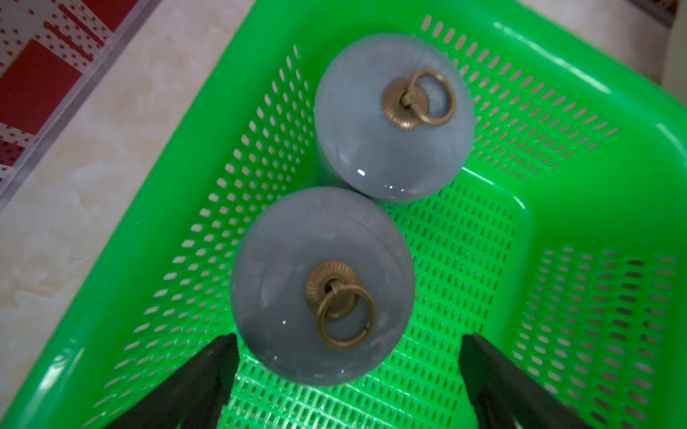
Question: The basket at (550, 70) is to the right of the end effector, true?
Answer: yes

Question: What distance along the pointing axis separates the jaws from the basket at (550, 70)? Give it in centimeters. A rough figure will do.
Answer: 8 cm

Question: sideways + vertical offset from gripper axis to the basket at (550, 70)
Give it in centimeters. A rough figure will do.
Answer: right: 11 cm; up: 9 cm

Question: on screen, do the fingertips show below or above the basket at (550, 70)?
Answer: below

